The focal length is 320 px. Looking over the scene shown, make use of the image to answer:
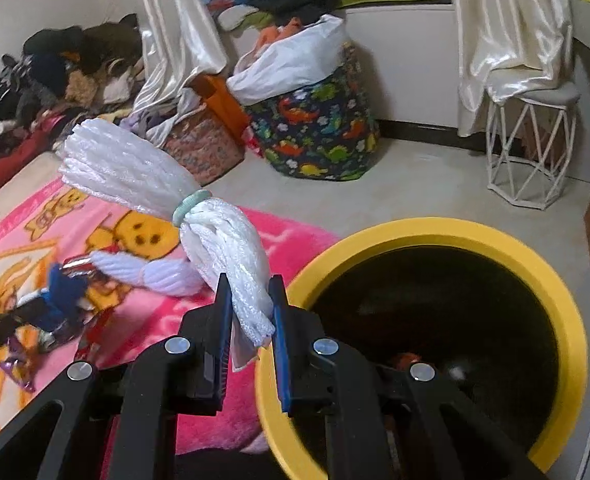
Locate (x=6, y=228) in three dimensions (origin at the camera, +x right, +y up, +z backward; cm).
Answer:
(-77.2, 0.6, -59.5)

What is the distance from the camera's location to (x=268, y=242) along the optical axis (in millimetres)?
369

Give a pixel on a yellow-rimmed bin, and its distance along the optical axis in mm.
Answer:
(422, 234), 292 mm

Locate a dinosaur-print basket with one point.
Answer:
(314, 131)

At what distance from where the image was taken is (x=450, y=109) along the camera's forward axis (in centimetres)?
117.2

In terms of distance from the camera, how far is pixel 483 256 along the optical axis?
27.1 centimetres

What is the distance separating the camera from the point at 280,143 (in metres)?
1.227

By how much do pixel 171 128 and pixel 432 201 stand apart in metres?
1.141

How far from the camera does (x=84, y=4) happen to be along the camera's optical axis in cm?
158.2

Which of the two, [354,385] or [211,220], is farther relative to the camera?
[211,220]

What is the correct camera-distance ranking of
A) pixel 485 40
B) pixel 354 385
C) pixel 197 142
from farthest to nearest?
pixel 197 142, pixel 485 40, pixel 354 385

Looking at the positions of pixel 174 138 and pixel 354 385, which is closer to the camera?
pixel 354 385

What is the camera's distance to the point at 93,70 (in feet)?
4.166

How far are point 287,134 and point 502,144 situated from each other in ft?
2.695

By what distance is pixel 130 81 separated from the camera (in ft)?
4.734

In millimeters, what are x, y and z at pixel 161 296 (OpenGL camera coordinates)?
(-149, -67, -334)

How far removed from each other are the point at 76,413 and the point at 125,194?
97mm

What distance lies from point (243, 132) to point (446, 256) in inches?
62.21

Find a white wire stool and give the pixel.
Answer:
[529,145]

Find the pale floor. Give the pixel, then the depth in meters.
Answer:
[422,182], 1.187 meters

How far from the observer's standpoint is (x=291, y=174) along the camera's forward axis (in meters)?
1.350
